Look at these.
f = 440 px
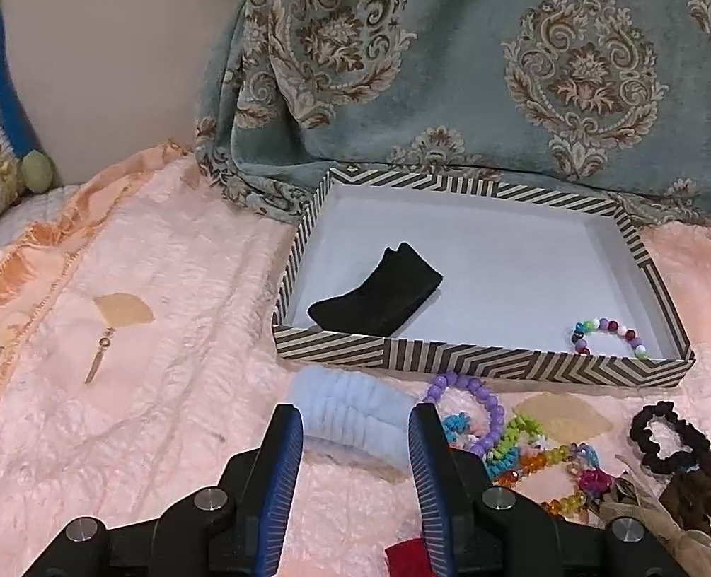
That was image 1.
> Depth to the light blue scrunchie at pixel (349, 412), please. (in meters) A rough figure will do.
0.24 meters
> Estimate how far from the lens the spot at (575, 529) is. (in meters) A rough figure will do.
0.07 meters
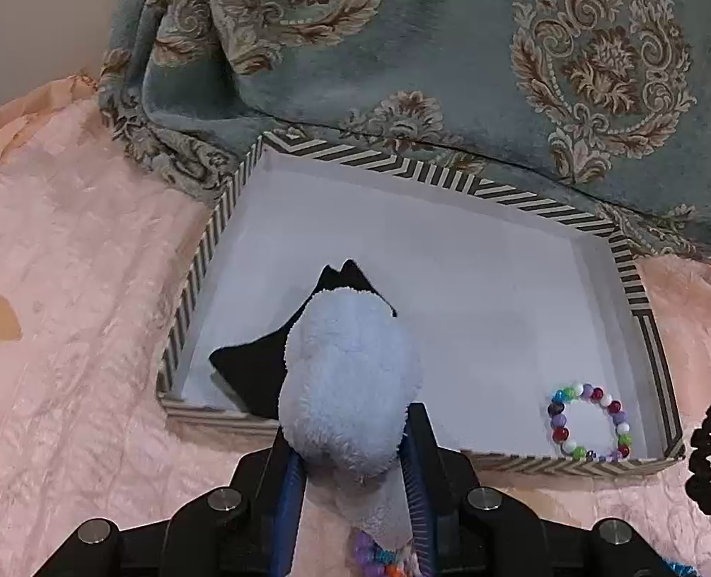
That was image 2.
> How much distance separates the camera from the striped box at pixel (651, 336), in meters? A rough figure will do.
0.28 meters
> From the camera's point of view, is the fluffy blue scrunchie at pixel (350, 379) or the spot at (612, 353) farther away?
The spot at (612, 353)
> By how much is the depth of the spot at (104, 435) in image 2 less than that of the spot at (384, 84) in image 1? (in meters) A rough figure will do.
0.26 meters
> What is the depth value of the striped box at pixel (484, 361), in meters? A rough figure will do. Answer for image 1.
0.28 meters
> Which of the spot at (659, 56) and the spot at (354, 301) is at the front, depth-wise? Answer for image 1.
The spot at (354, 301)
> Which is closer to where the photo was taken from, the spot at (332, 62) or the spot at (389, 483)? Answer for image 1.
The spot at (389, 483)
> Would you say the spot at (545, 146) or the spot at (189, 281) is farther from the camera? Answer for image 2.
The spot at (545, 146)
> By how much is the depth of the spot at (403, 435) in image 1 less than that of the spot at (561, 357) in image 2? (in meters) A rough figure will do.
0.06 meters
